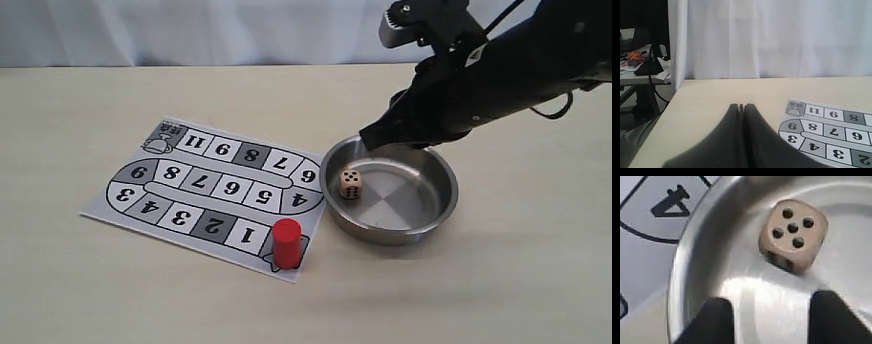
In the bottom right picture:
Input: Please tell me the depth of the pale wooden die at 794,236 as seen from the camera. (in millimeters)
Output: 272 mm
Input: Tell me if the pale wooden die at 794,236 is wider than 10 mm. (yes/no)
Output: Yes
